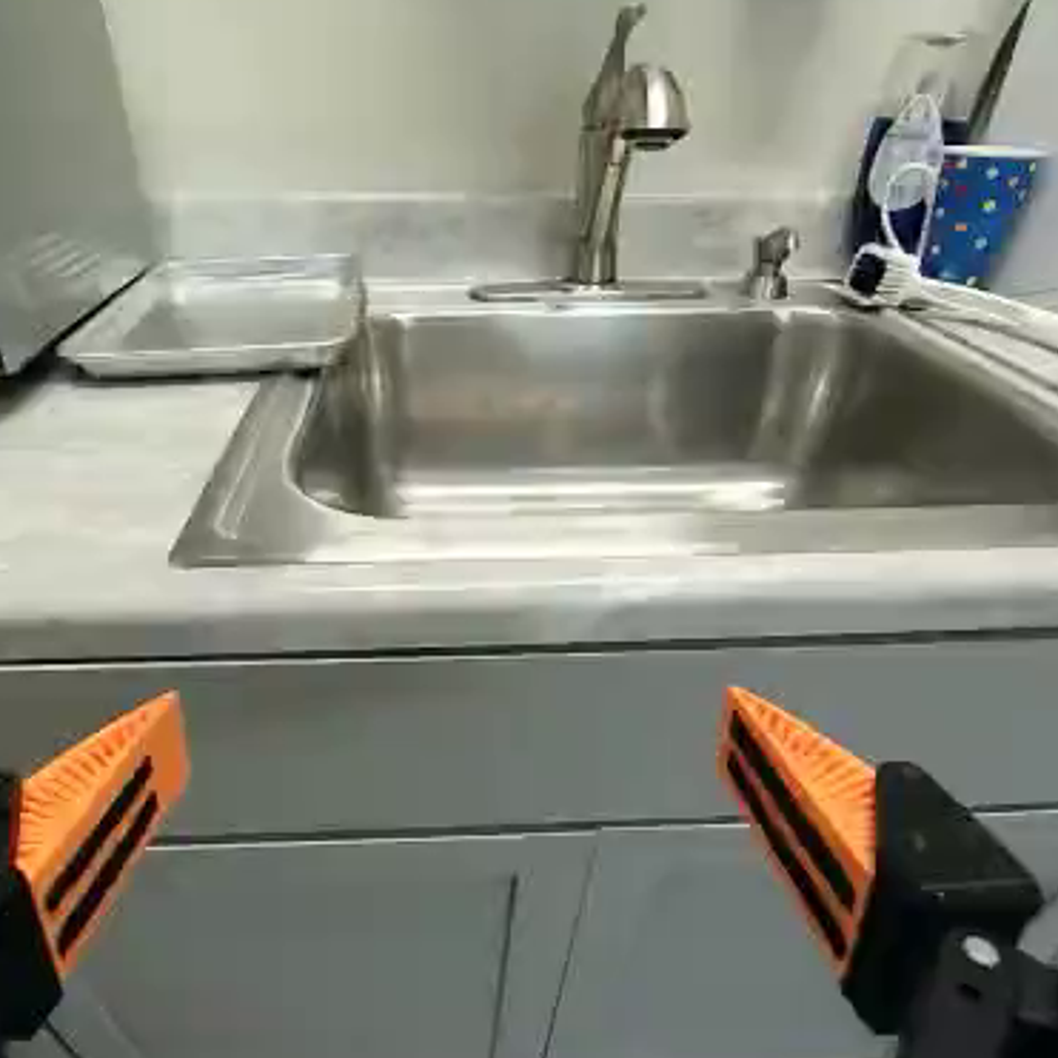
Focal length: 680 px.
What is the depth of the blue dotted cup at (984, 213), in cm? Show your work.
Real span ≈ 7.8 cm
Opposite edges: (933, 201), (1016, 221)
Span in pixels = sqrt((1016 - 933)^2 + (221 - 201)^2) = 85 px
Depth = focal length * real span / span in pixels = 680 * 7.8 / 85 = 62.4 cm
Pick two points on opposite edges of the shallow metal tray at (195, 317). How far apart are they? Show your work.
Real span ≈ 23.8 cm
Opposite edges: (91, 321), (359, 312)
Span in pixels = sqrt((359 - 91)^2 + (321 - 312)^2) = 268 px
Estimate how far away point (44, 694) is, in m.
0.35
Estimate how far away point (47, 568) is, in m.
0.35
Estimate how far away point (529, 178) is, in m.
0.78
